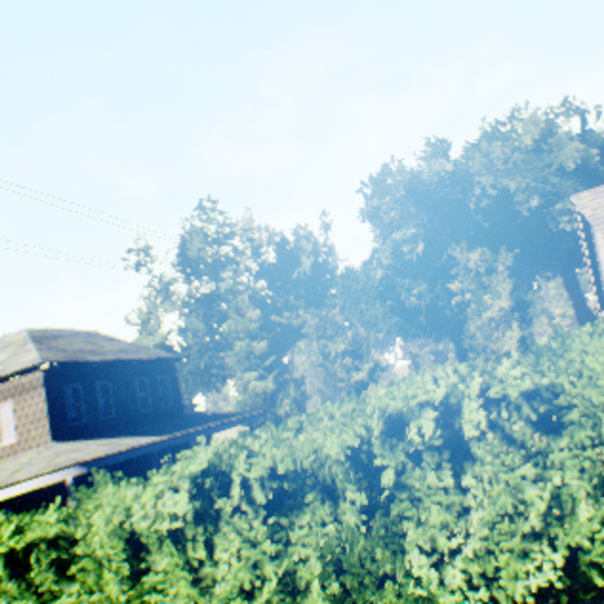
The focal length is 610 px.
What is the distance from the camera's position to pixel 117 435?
27223mm

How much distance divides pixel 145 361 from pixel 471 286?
665 inches

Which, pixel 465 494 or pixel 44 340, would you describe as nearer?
pixel 465 494

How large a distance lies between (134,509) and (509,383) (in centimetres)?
572

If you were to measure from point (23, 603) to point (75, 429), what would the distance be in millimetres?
17046

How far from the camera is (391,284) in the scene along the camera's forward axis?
56062 millimetres

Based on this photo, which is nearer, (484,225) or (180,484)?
(180,484)

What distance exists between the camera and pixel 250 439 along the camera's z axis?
37.7 ft

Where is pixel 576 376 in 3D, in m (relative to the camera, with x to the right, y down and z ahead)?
(3.69, 0.94, 8.13)

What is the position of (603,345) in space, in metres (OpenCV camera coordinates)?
(4.11, 0.56, 8.14)

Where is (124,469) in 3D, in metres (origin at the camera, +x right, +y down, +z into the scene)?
(-7.35, 6.75, 29.08)

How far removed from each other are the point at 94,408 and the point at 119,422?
172cm

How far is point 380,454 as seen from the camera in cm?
904

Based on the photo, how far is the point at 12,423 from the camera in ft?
85.2

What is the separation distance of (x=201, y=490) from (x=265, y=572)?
1485 millimetres

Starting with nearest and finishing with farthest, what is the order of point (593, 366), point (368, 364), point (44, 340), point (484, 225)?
point (593, 366) → point (44, 340) → point (368, 364) → point (484, 225)

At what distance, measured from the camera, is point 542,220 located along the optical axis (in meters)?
60.9

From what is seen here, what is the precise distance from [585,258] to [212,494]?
20.1 meters

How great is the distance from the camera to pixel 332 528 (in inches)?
358

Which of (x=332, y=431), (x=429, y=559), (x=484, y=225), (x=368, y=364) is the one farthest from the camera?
(x=484, y=225)

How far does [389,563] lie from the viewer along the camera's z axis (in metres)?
8.94

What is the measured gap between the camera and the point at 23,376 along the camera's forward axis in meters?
26.0

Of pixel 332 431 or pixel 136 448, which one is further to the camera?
pixel 136 448
